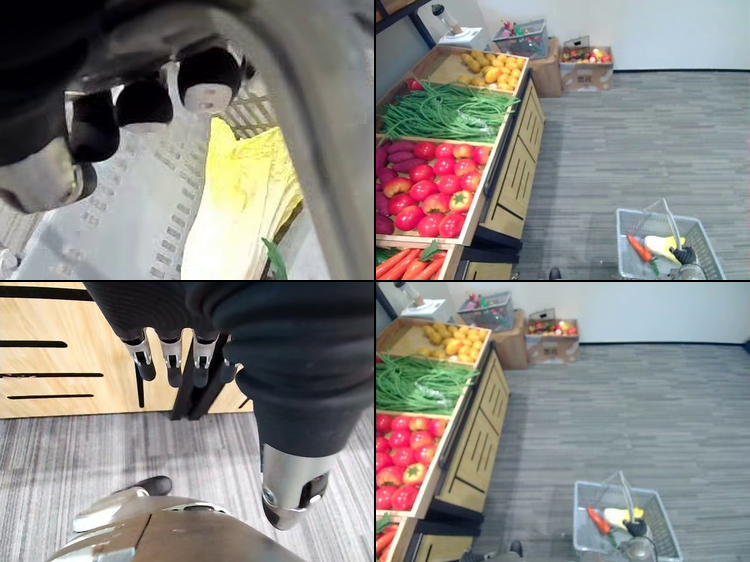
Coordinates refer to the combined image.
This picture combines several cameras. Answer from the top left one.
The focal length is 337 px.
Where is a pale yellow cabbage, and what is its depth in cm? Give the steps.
Location: (235, 207)
Edges: (199, 209), (281, 227)
Apparent size = √((281 - 199)² + (227 - 209)²) = 84 px
Actual size ≈ 7.9 cm
Depth = focal length · actual size / apparent size = 337 · 7.9 / 84 = 31.7 cm
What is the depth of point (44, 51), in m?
0.064
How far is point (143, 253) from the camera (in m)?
0.313
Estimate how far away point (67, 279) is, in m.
0.262
